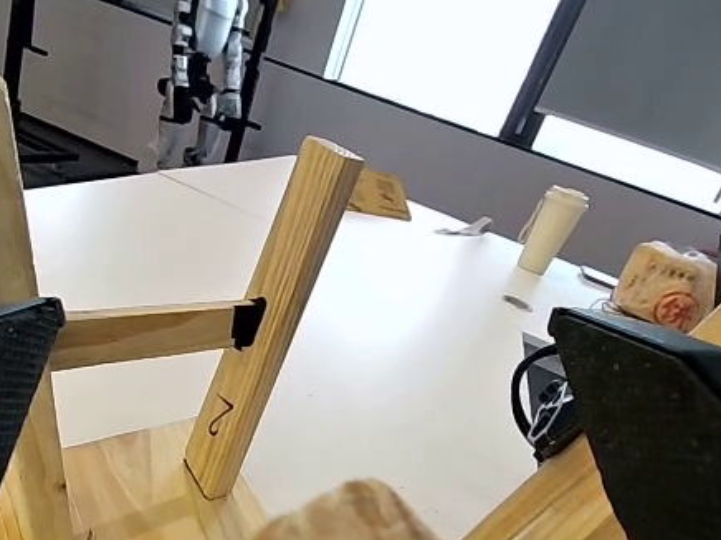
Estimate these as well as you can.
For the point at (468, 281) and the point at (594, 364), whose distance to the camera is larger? The point at (468, 281).
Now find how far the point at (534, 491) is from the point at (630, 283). 97.3 centimeters.
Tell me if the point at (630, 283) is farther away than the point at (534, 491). Yes.
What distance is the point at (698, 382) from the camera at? 6.4 centimeters.
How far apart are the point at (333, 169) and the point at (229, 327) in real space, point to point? 8.3 centimeters.
